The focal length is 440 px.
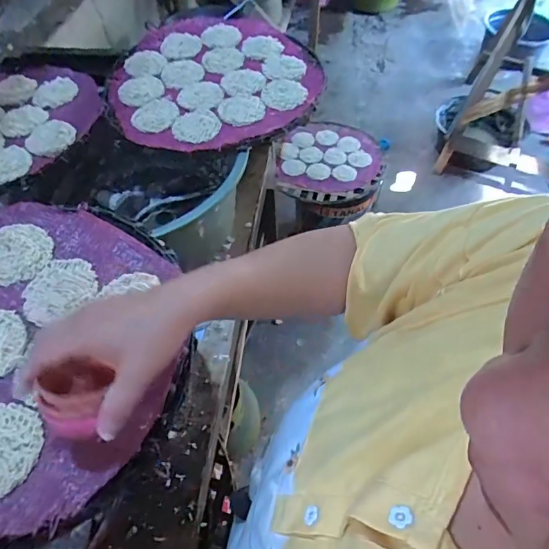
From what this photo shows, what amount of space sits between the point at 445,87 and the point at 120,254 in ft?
8.049

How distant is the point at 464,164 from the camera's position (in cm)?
190.5

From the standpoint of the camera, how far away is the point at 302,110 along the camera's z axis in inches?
28.83

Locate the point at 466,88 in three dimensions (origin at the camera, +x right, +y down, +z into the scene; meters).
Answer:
(0.971, -0.940, 2.225)

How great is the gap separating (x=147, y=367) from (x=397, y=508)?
0.188 m

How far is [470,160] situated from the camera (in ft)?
6.227

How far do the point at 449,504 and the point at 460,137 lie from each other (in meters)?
1.776

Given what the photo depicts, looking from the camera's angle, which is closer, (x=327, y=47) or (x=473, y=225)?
(x=473, y=225)

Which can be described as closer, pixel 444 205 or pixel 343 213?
pixel 343 213

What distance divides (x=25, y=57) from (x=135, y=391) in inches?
33.96

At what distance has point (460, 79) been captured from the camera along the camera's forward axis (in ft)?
7.969

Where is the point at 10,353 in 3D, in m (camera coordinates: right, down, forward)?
(-0.257, 0.077, 0.429)

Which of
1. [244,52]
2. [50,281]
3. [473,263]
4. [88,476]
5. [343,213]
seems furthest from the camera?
[343,213]

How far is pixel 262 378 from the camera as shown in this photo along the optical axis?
1.417m

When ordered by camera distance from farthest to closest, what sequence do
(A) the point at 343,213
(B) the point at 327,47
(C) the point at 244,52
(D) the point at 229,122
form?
(B) the point at 327,47 > (A) the point at 343,213 > (C) the point at 244,52 > (D) the point at 229,122

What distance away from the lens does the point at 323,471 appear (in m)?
0.298

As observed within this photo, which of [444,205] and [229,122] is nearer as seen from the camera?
[229,122]

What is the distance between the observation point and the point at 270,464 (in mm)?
347

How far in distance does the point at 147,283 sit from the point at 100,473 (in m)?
0.186

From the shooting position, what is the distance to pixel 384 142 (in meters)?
2.066

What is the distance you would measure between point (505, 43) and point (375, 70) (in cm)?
86.1

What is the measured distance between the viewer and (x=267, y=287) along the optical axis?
0.393 metres

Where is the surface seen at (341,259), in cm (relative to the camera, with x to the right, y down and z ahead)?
(6.5, -1.4, 42.5)
